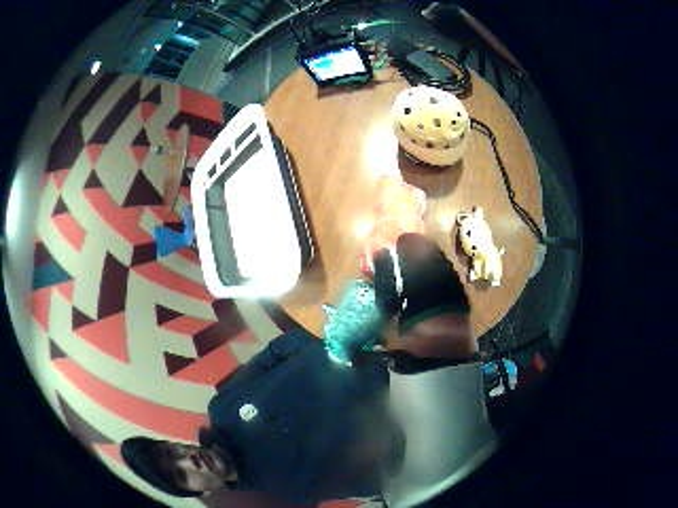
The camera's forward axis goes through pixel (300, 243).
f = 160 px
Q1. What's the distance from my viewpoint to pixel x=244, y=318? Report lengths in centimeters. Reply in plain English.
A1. The depth of pixel x=244, y=318 is 171.7 centimeters.

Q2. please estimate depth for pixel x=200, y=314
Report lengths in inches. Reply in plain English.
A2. From where the picture was taken, pixel x=200, y=314 is about 58.2 inches away.

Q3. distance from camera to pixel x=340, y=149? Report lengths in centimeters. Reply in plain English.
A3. From where the picture was taken, pixel x=340, y=149 is about 29.6 centimeters away.

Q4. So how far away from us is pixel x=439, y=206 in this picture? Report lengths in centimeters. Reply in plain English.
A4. In camera coordinates, pixel x=439, y=206 has a depth of 21.7 centimeters.

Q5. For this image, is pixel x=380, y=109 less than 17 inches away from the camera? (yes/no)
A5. Yes.

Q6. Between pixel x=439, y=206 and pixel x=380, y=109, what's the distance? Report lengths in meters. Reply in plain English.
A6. A string stretched from pixel x=439, y=206 to pixel x=380, y=109 would measure 0.217 meters.

